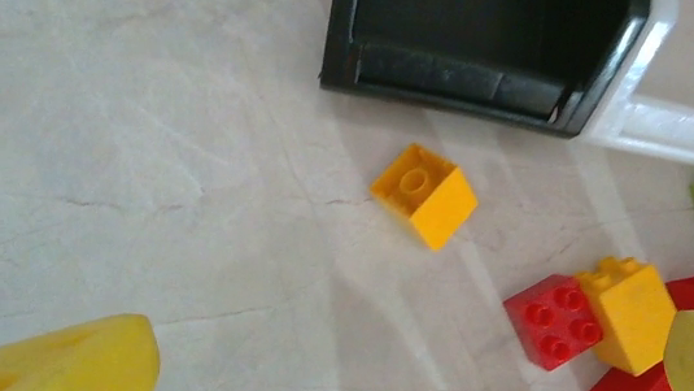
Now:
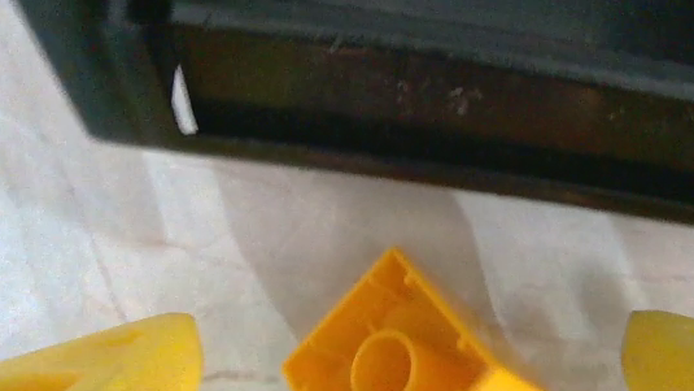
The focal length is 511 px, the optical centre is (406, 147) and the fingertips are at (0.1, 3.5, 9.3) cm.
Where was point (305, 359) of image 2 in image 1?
[381, 183]
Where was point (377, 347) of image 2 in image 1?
[410, 176]
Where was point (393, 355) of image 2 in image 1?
[415, 180]
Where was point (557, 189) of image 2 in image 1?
[473, 108]
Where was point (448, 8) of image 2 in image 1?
[445, 42]
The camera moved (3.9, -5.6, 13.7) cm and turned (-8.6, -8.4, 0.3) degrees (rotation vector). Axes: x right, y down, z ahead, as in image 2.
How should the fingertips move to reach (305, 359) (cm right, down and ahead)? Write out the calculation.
Match in image 1: (381, 183)
Lens distortion: small
Corrected for the turn = (381, 183) rotated by (8.6, 8.4, -0.3) degrees = (456, 106)
Shift in y = 106 - 359 = -253 px
Pixels from centre = 106 - 147 = -41 px
Depth = (focal length * move down - pixels from centre * move ahead) / shift = (511 * (-5.6) - (-41) * 13.7) / (-253) = (-2861.6 - (-561.7)) / (-253) = -2299.9 / (-253) = 9.1 cm
Right of the camera = (x - centre x) * depth / focal length = (305 - 406) * 9.1 / 511 = -1.8 cm
Down from the camera = (y - centre y) * depth / focal length = (359 - 147) * 9.1 / 511 = 3.8 cm
From the fingertips = (right, down, depth) - fingertips = (-1.8, 3.8, 9.1) - (0.1, 3.5, 9.3) = (-1.9, 0.3, -0.2) cm
If I closed now, would that point be between the fingertips? yes
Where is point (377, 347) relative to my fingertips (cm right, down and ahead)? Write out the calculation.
Match in image 1: (410, 176)
Lens distortion: small
Corrected for the turn = (410, 176) rotated by (8.6, 8.4, -0.3) degrees = (486, 99)
Shift in y = 99 - 347 = -248 px
Pixels from centre = 99 - 147 = -48 px
Depth = (focal length * move down - pixels from centre * move ahead) / shift = (511 * (-5.6) - (-48) * 13.7) / (-248) = (-2861.6 - (-657.6)) / (-248) = -2204 / (-248) = 8.9 cm
Right of the camera = (x - centre x) * depth / focal length = (377 - 406) * 8.9 / 511 = -0.5 cm
Down from the camera = (y - centre y) * depth / focal length = (347 - 147) * 8.9 / 511 = 3.5 cm
From the fingertips = (right, down, depth) - fingertips = (-0.5, 3.5, 8.9) - (0.1, 3.5, 9.3) = (-0.6, 0.0, -0.4) cm
If I closed now, would that point be between the fingertips? yes
